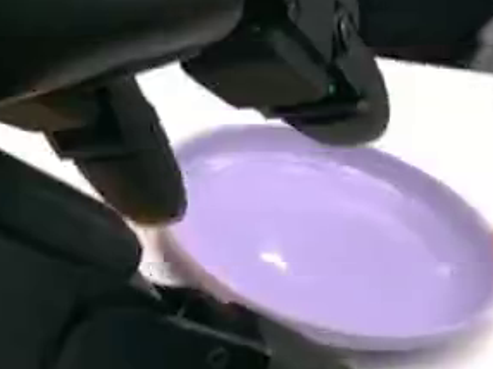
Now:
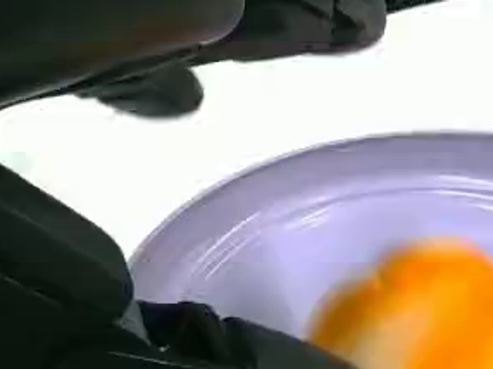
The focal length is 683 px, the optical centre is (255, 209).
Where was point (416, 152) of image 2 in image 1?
[329, 146]
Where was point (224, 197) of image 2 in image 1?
[216, 137]
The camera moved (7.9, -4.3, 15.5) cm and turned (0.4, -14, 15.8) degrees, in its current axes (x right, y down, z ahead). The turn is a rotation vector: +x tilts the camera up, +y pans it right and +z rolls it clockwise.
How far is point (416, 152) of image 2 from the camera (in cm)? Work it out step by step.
In image 1: (329, 146)
Lens distortion: small
With the camera's turn undone = (329, 146) rotated by (-0.4, 14, -15.8) degrees = (483, 105)
Parallax in x = 483 − 416 = 67 px
Pixels from centre = 483 − 255 = 228 px
Depth = (focal length × move right − pixels from centre × move ahead) / parallax = (683 × 7.9 − 228 × 15.5) / 67 = (5395.7 − 3534) / 67 = 1861.7 / 67 = 27.8 cm
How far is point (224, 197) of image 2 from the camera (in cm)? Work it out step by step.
In image 1: (216, 137)
Lens distortion: small
With the camera's turn undone = (216, 137) rotated by (-0.4, 14, -15.8) degrees = (364, 131)
Parallax in x = 364 − 224 = 140 px
Pixels from centre = 364 − 255 = 109 px
Depth = (focal length × move right − pixels from centre × move ahead) / parallax = (683 × 7.9 − 109 × 15.5) / 140 = (5395.7 − 1689.5) / 140 = 3706.2 / 140 = 26.5 cm
